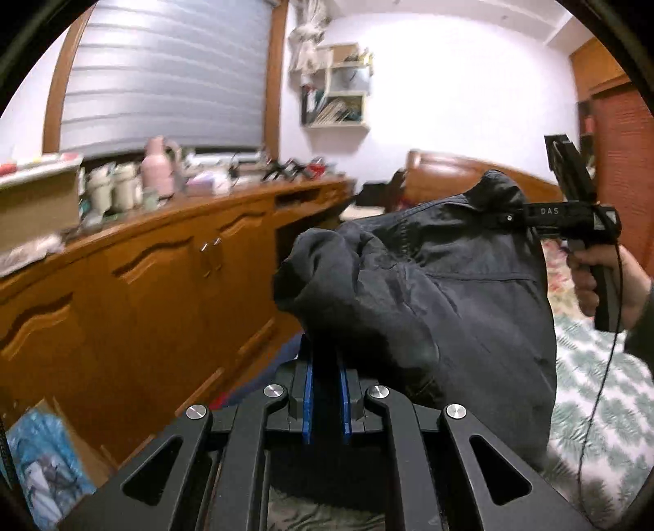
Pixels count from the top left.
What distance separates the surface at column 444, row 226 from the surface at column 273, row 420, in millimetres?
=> 203
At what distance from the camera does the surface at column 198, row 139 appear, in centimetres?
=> 98.4
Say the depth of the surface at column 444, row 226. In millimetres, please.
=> 208
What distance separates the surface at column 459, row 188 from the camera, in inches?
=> 65.6
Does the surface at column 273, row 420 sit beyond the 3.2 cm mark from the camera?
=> yep
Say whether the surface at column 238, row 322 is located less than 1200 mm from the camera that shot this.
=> yep
